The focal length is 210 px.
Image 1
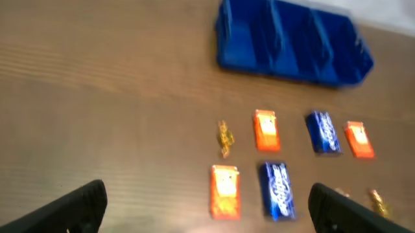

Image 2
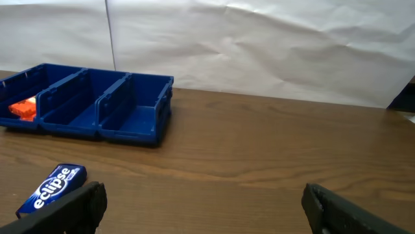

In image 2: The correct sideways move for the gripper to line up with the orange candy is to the left.
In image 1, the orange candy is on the right.
